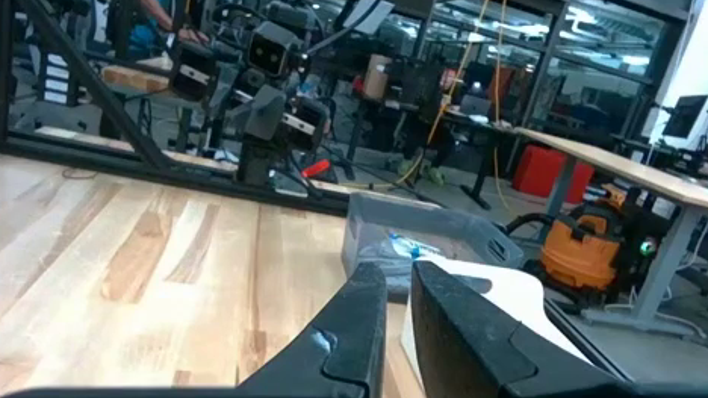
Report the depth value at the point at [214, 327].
1.4 feet
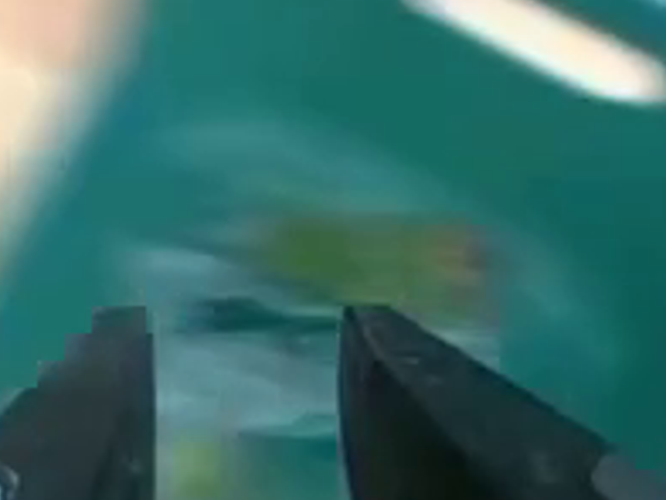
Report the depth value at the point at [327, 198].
0.8 feet
